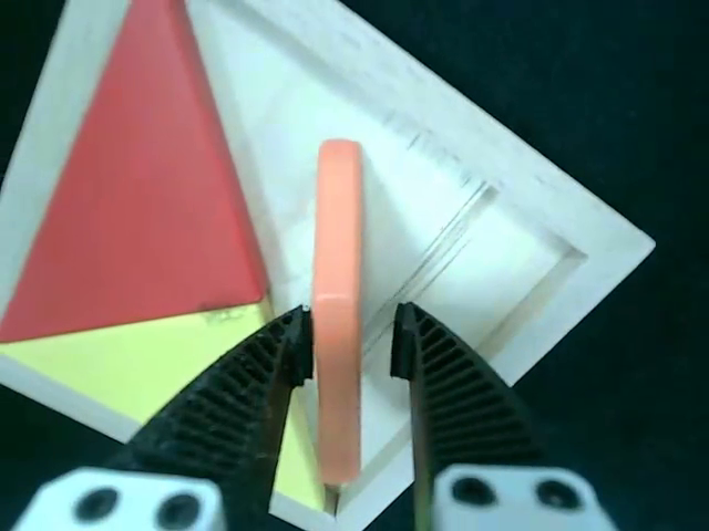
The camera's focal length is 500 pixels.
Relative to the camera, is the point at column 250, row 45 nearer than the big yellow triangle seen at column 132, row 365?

yes

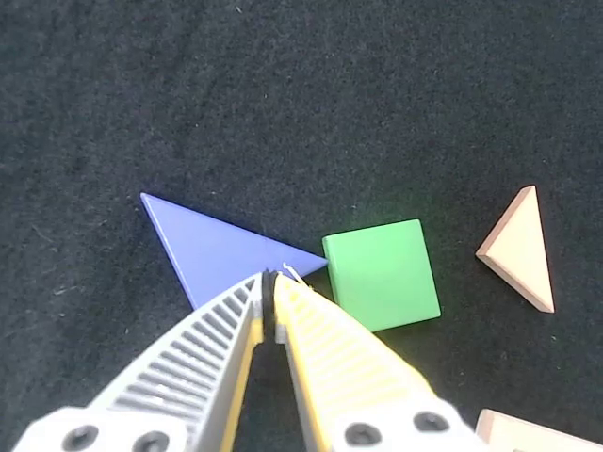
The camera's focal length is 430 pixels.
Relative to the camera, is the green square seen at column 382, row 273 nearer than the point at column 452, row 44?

yes

